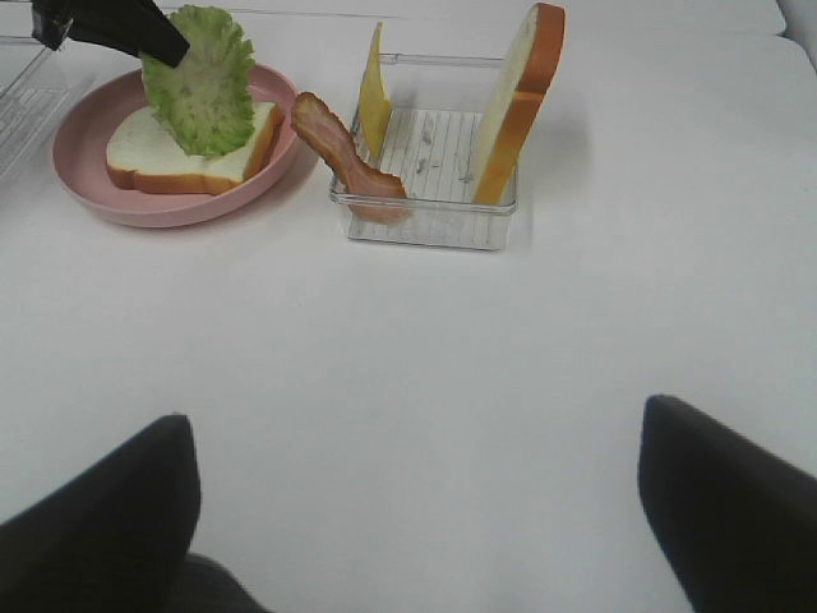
gripper-frame up/down to the slice at (531, 60) (centimeters)	up: 5.9
gripper-frame up/down to the bacon strip (centimeters)	up: 1.8
the bacon strip left-right relation to gripper	left
the bacon strip depth from viewpoint (centimeters)	43.8
the slice at (531, 60) observed depth (centimeters)	40.3
left or right the slice at (531, 60)	right
